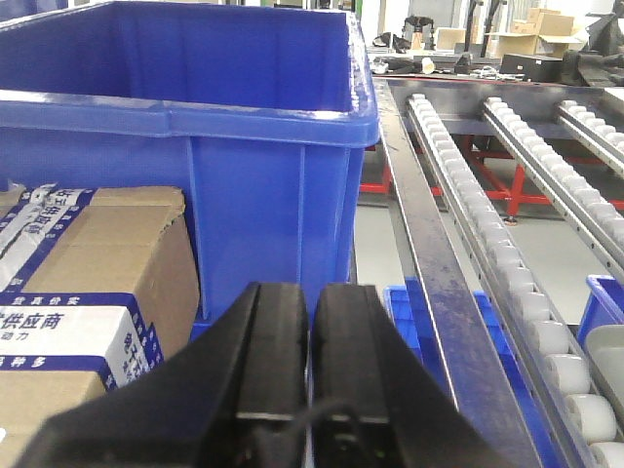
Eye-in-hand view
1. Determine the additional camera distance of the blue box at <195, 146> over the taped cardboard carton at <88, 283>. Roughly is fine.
Around 5 centimeters, I think.
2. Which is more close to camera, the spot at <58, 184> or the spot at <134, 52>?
The closer one is the spot at <58, 184>.
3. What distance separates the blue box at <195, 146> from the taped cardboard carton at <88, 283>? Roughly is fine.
~10 centimeters
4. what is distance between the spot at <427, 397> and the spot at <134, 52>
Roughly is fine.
Roughly 71 centimeters.
